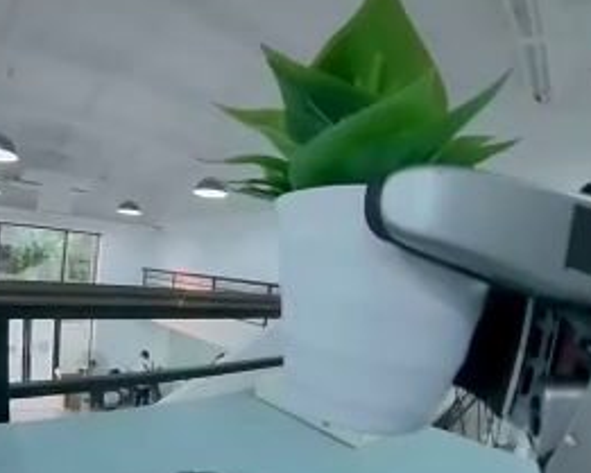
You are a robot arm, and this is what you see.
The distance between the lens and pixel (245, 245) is 6.0m.
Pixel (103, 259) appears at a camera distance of 6.1m.
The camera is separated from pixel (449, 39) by 3.3m.
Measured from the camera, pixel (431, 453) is 0.7m away.
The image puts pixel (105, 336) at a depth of 6.2m.
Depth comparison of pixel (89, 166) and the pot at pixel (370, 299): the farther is pixel (89, 166).
